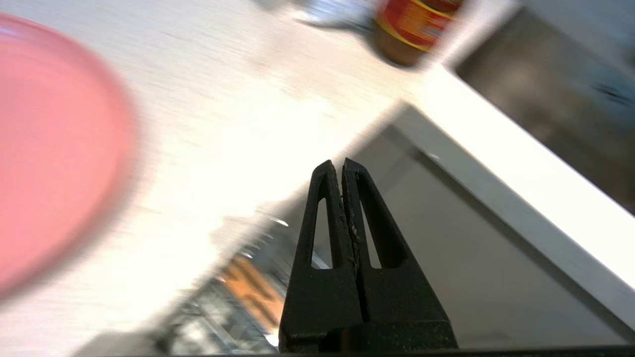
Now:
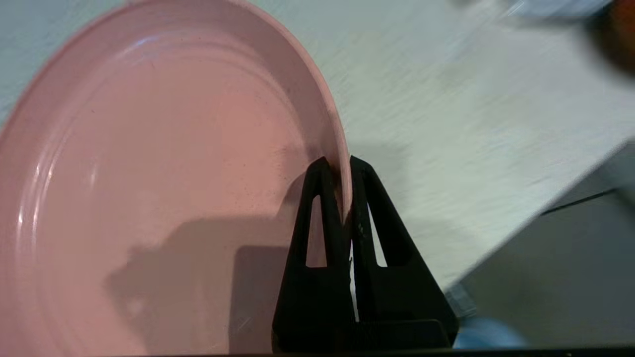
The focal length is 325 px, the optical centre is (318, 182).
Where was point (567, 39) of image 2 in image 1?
[350, 35]
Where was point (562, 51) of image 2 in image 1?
[348, 43]
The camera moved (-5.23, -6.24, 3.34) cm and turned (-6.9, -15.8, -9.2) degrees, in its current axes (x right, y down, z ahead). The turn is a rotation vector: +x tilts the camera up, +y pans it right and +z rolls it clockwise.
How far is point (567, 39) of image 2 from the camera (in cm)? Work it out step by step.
In image 1: (350, 35)
Lens distortion: small
With the camera's turn undone = (350, 35) rotated by (6.9, 15.8, 9.2) degrees = (482, -14)
Shift in x = 482 − 567 = -85 px
Pixels from centre = 482 − 318 = 164 px
Depth = (focal length × move right − pixels from centre × move ahead) / shift = (325 × (-5.23) − 164 × 3.34) / (-85) = (-1699.75 − 547.76) / (-85) = -2247.51 / (-85) = 26.4 cm
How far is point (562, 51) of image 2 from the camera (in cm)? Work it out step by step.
In image 1: (348, 43)
Lens distortion: small
With the camera's turn undone = (348, 43) rotated by (6.9, 15.8, 9.2) degrees = (478, -4)
Shift in x = 478 − 562 = -84 px
Pixels from centre = 478 − 318 = 160 px
Depth = (focal length × move right − pixels from centre × move ahead) / shift = (325 × (-5.23) − 160 × 3.34) / (-84) = (-1699.75 − 534.4) / (-84) = -2234.15 / (-84) = 26.6 cm
